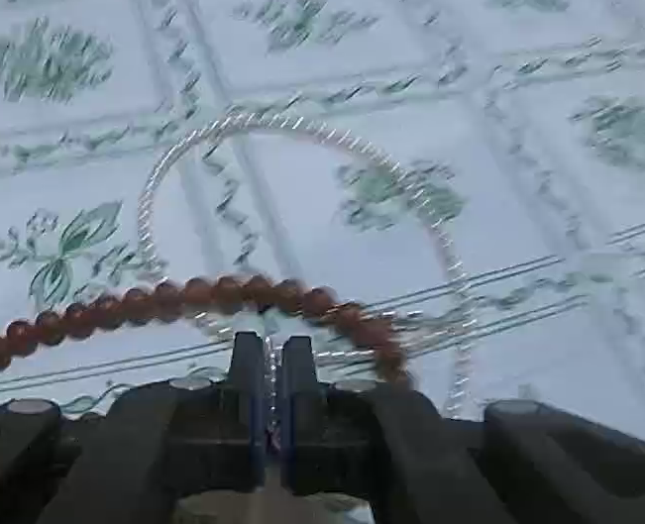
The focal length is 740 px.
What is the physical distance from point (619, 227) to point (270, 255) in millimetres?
110

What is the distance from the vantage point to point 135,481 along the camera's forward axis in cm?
7.7

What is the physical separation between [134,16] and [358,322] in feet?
0.469

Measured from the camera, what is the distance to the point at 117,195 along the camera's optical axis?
203 millimetres

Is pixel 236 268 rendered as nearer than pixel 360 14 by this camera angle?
Yes

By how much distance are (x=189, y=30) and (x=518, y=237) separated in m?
0.134

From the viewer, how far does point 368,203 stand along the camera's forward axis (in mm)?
213

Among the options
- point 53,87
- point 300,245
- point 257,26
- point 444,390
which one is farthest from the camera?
point 257,26

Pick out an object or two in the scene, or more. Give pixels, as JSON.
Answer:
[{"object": "reddish-brown bead string", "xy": [59, 331]}, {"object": "thin silver chain", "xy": [296, 124]}]

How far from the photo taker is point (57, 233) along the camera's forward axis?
19.2cm

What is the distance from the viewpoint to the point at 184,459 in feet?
0.316

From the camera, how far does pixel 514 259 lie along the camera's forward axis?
0.681 feet

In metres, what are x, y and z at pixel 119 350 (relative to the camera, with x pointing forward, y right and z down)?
(0.175, -0.049, 0.022)

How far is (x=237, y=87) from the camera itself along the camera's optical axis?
234 millimetres

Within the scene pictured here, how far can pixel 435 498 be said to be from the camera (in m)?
0.075

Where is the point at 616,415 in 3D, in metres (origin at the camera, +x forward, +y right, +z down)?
(0.182, 0.078, 0.042)

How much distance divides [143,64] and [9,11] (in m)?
0.063

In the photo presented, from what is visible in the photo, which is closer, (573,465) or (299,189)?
(573,465)
